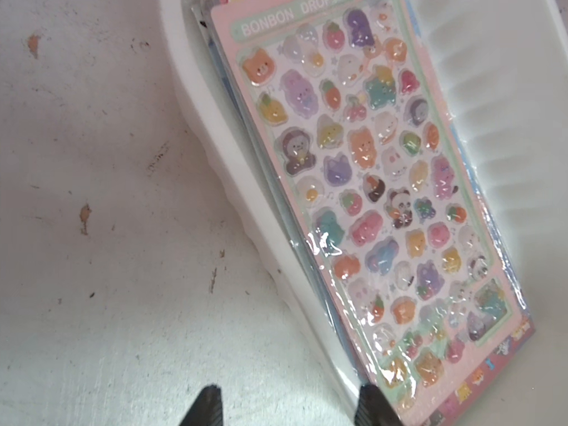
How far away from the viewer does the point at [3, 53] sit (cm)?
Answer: 13.5 centimetres
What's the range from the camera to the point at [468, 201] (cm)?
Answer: 19.7 centimetres
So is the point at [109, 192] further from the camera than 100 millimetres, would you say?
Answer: yes
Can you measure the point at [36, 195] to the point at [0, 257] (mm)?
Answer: 23 millimetres
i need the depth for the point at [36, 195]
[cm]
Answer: 13.9 centimetres
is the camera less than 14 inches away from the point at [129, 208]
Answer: yes
